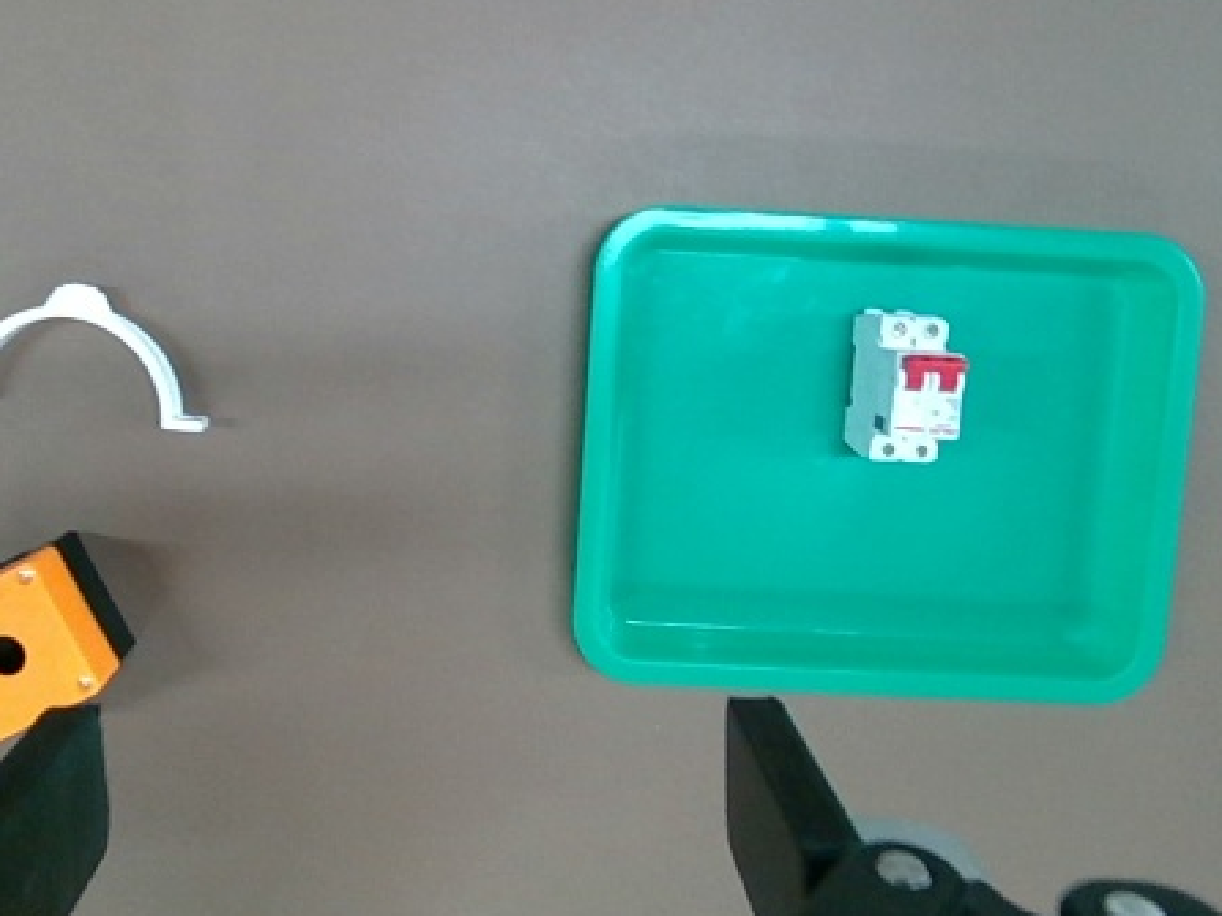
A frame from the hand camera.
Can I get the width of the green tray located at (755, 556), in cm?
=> About 33.3 centimeters across.
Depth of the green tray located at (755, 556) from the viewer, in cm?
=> It's roughly 61.0 centimeters from the lens.
